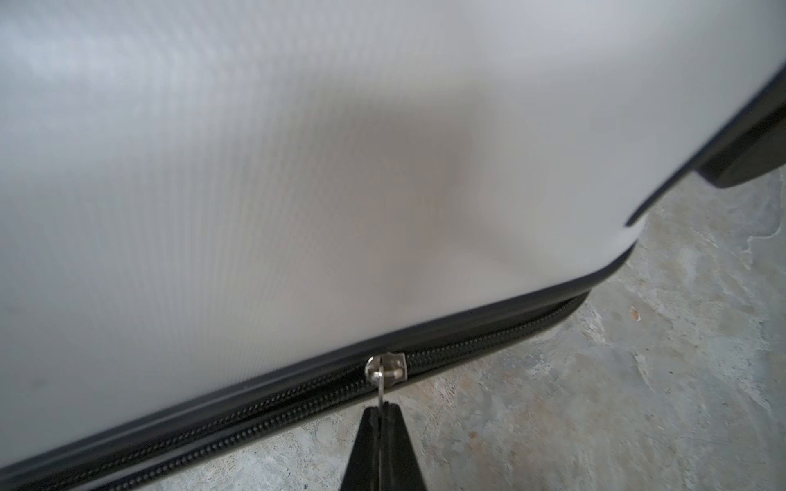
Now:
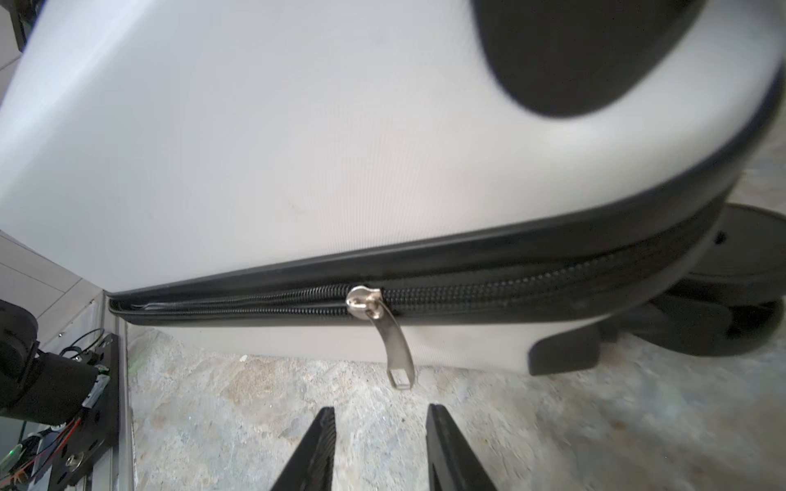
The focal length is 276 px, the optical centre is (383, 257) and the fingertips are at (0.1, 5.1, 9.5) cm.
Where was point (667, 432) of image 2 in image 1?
[498, 431]
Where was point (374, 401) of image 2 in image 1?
[267, 474]
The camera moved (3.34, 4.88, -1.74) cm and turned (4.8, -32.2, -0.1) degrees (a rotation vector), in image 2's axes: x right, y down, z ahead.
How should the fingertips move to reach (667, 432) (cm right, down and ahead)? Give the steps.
Same point in image 1: (498, 431)
Lens distortion: small
Corrected for the turn = (498, 431) rotated by (-4.8, 32.2, 0.1) degrees = (803, 595)
Disparity in y = 595 - 432 = 163 px
Pixels from centre = 595 - 257 = 338 px
Depth = (focal length * move down - pixels from centre * move ahead) / disparity = (276 * 4.88 - 338 * (-1.74)) / 163 = (1346.88 - (-588.12)) / 163 = 1935 / 163 = 11.9 cm
Right of the camera ~ 12.4 cm
Down from the camera ~ 7.0 cm
Offset = (right, down, depth) - fingertips = (12.4, 7.0, 11.9) - (0.1, 5.1, 9.5) = (12.3, 1.9, 2.4) cm
Would closing now pinch that exact spot? no
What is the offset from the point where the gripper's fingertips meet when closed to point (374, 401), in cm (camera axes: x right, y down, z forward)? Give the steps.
Same point in image 1: (267, 474)
Lens distortion: small
Corrected for the turn = (267, 474) rotated by (-4.8, 32.2, 0.1) degrees = (426, 497)
Disparity in y = 497 - 401 = 96 px
Pixels from centre = 497 - 257 = 240 px
Depth = (focal length * move down - pixels from centre * move ahead) / disparity = (276 * 4.88 - 240 * (-1.74)) / 96 = (1346.88 - (-417.6)) / 96 = 1764.48 / 96 = 18.4 cm
Right of the camera ~ -0.6 cm
Down from the camera ~ 8.9 cm
Offset = (right, down, depth) - fingertips = (-0.6, 8.9, 18.4) - (0.1, 5.1, 9.5) = (-0.7, 3.8, 8.9) cm
Would closing now pinch that exact spot? no
